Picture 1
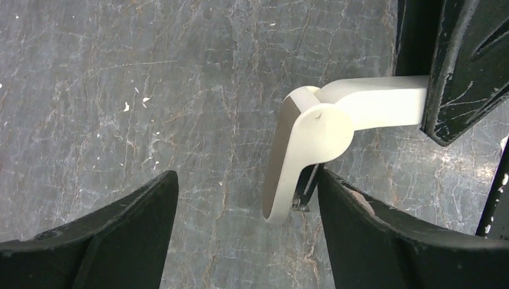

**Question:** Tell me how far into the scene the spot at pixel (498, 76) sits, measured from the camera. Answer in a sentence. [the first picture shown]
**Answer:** In camera coordinates, the spot at pixel (498, 76) has a depth of 4.3 inches.

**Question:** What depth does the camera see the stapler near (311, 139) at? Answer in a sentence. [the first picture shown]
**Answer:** Along the camera's viewing axis, the stapler near (311, 139) is 4.7 inches out.

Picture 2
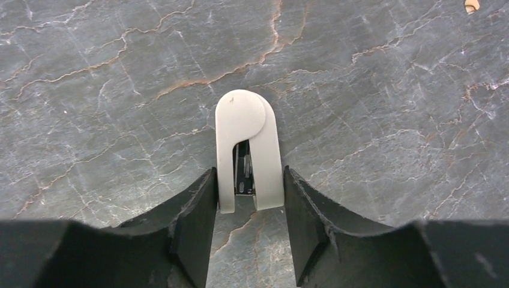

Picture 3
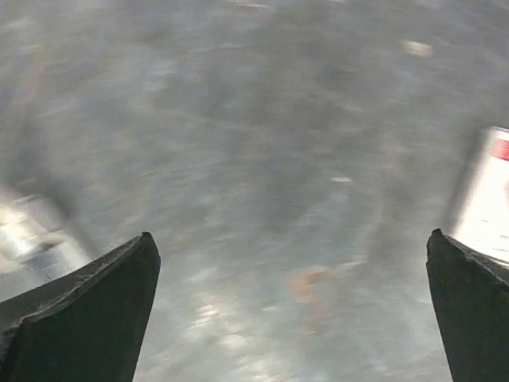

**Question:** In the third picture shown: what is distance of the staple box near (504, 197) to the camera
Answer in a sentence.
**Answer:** The staple box near (504, 197) appears at a camera distance of 7.8 inches.

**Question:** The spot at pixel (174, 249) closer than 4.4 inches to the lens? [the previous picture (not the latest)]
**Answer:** Yes

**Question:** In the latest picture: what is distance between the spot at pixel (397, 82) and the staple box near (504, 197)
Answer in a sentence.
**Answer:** As the crow flies, the spot at pixel (397, 82) to the staple box near (504, 197) is 2.8 inches.

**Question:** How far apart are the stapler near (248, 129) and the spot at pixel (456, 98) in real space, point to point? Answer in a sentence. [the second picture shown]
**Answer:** A straight line from the stapler near (248, 129) to the spot at pixel (456, 98) would be 5.6 inches long.

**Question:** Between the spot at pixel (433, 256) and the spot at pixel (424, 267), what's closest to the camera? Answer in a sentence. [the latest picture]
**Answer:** Of the spot at pixel (433, 256) and the spot at pixel (424, 267), the one in front from the camera's view is the spot at pixel (433, 256).

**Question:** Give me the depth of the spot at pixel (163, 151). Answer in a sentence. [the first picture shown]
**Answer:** The range from the camera to the spot at pixel (163, 151) is 12.2 inches.

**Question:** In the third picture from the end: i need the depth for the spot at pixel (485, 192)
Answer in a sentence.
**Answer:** The spot at pixel (485, 192) appears at a camera distance of 9.3 inches.

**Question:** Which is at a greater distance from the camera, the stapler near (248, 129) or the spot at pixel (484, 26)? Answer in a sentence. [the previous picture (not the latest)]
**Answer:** Looking at the stapler near (248, 129) and the spot at pixel (484, 26), the one further back is the spot at pixel (484, 26).

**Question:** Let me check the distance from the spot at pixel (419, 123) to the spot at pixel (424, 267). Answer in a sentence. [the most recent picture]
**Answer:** The vector from the spot at pixel (419, 123) to the spot at pixel (424, 267) has a length of 2.7 inches.

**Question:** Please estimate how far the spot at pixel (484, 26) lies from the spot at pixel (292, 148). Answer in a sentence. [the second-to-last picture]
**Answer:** From the spot at pixel (484, 26) to the spot at pixel (292, 148) it is 6.0 inches.

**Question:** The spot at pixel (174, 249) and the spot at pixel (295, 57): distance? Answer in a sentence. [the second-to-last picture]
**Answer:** Taking depth into account, the spot at pixel (174, 249) and the spot at pixel (295, 57) are 5.2 inches apart.

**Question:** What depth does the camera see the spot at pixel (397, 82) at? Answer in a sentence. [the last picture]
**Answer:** The estimated depth of the spot at pixel (397, 82) from the camera is 8.6 inches.

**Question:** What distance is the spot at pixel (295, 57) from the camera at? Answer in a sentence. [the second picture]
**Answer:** The range from the camera to the spot at pixel (295, 57) is 6.3 inches.

